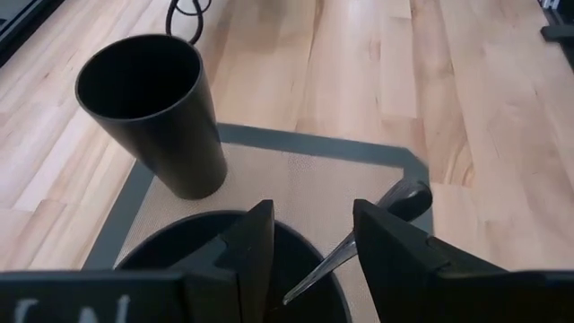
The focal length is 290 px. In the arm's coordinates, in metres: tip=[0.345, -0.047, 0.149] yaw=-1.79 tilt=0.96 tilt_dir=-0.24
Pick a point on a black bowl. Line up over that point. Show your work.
Black bowl: at (319, 306)
Where the gripper would land: (303, 277)
Gap right in the picture ≈ 0.010 m
Gap up in the picture ≈ -0.015 m
Picture right, in the arm's axes = (cos(yaw), sin(yaw)) = (cos(-1.79), sin(-1.79)) = (-0.217, -0.976)
Picture up, in the arm's axes = (-sin(yaw), cos(yaw)) = (0.976, -0.217)
Move = gap right * picture right + gap up * picture up = 0.010 * (-0.217, -0.976) + (-0.015) * (0.976, -0.217) = (-0.017, -0.007) m
New position = tip + move = (0.345, -0.047) + (-0.017, -0.007) = (0.328, -0.054) m
Distance to move = sqrt((-0.017)^2 + (-0.007)^2) = 0.018 m
Already lined up (within 0.02 m)? 0.018 < 0.02, so yes
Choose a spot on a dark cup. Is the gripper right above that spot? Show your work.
Dark cup: at (142, 85)
Where the gripper would land: (303, 277)
Gap right in the picture ≈ -0.117 m
Gap up in the picture ≈ 0.122 m
Picture right, in the arm's axes = (cos(yaw), sin(yaw)) = (cos(-1.79), sin(-1.79)) = (-0.217, -0.976)
Picture up, in the arm's axes = (-sin(yaw), cos(yaw)) = (0.976, -0.217)
Move = gap right * picture right + gap up * picture up = -0.117 * (-0.217, -0.976) + 0.122 * (0.976, -0.217) = (0.144, 0.088) m
New position = tip + move = (0.345, -0.047) + (0.144, 0.088) = (0.489, 0.041) m
Distance to move = sqrt(0.144^2 + 0.088^2) = 0.169 m
Lined up (within 0.02 m)? 0.169 >= 0.02, so no
